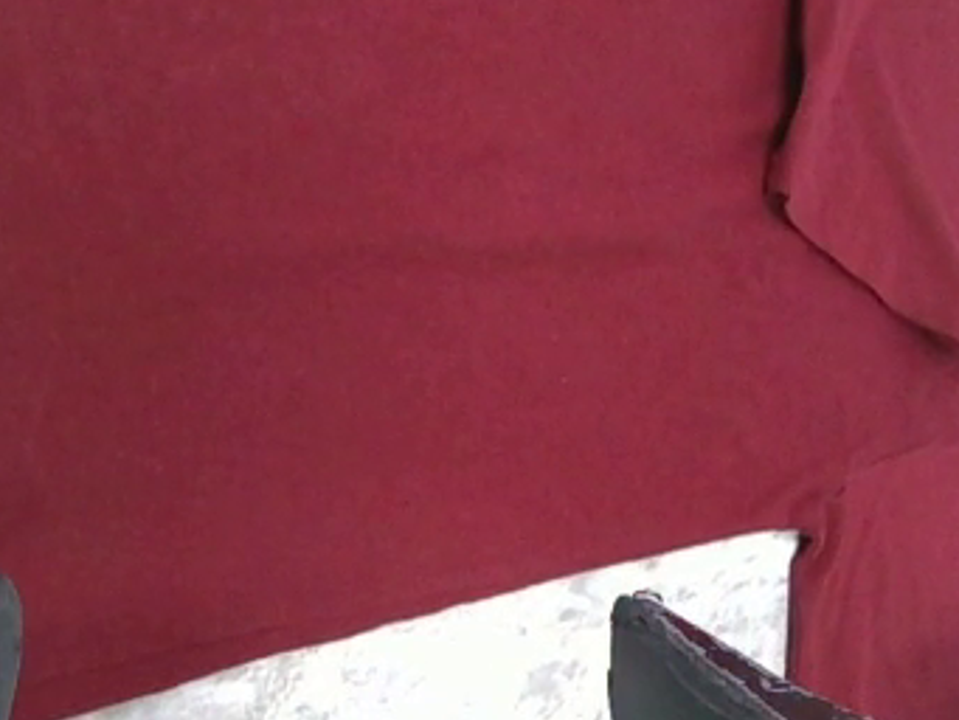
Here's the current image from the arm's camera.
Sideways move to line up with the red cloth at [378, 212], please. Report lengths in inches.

right: 0.4in

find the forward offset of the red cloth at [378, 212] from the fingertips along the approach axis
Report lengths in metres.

0.196m

